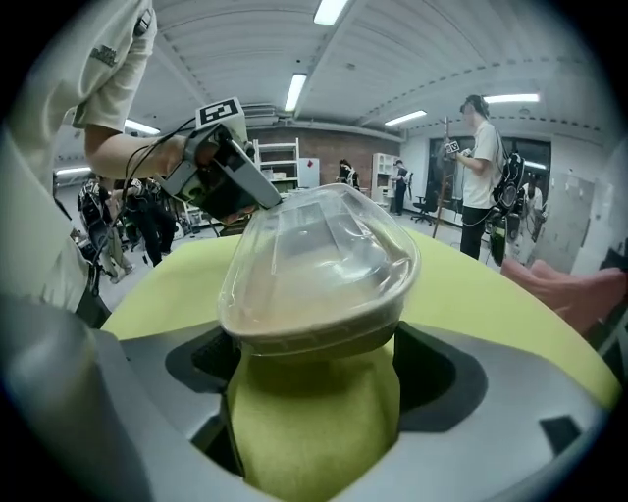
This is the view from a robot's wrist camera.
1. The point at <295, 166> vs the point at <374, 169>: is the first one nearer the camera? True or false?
True
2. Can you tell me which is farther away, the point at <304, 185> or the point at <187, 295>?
The point at <304, 185> is farther.
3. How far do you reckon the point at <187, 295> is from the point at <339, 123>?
Roughly 5.27 meters.
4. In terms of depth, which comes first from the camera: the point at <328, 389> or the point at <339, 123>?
Looks like the point at <328, 389>.
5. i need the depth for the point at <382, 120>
3.32 meters, roughly.
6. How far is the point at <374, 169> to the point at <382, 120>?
Just about 1.57 meters.
